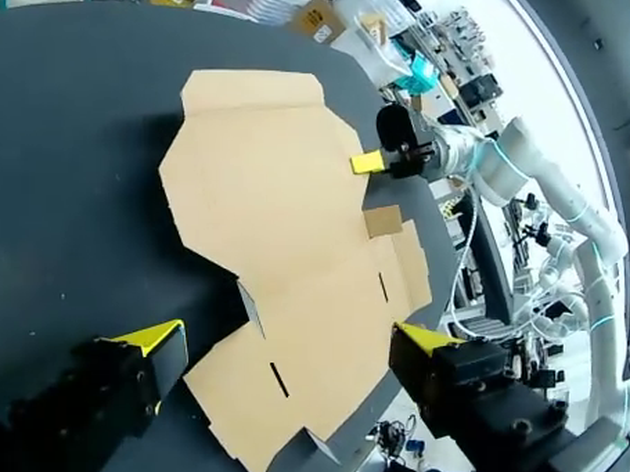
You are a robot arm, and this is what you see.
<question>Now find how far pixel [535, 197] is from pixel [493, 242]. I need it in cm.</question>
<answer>They're about 86 centimeters apart.</answer>
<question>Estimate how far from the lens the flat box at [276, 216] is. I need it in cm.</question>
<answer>The camera is 27 centimeters from the flat box at [276, 216].</answer>
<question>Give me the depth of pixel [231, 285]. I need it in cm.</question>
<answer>The depth is 26 centimeters.</answer>
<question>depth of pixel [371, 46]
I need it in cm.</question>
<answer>About 105 centimeters from the camera.</answer>
